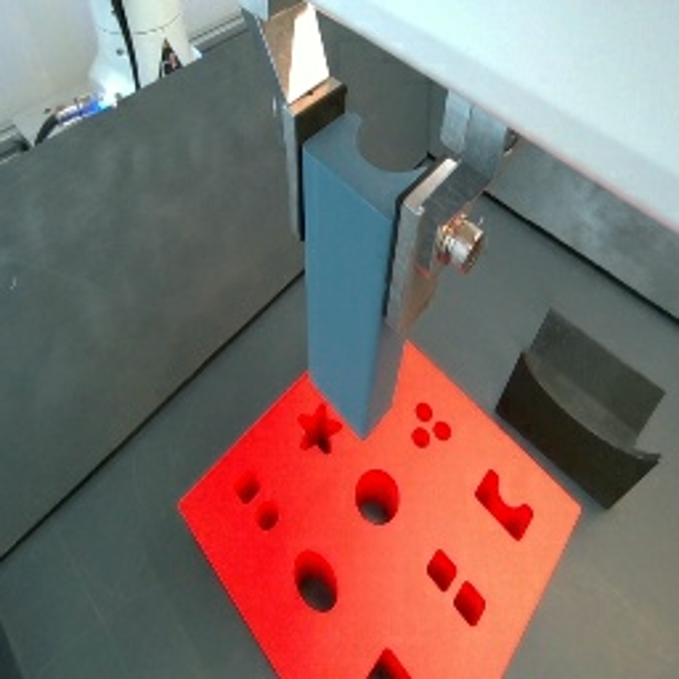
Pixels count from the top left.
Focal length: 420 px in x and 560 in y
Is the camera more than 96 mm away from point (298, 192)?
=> yes
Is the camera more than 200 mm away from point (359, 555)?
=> yes
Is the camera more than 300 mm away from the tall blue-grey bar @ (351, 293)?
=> no
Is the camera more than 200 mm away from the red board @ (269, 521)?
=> yes
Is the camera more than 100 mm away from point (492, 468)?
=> yes
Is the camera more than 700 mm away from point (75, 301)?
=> no
